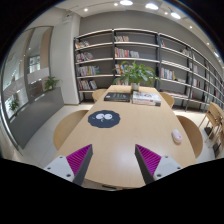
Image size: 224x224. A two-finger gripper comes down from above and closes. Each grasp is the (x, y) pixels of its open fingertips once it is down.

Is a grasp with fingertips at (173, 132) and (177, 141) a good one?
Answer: No

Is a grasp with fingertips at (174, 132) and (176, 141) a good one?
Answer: No

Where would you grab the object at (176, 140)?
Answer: [[170, 136], [182, 140]]

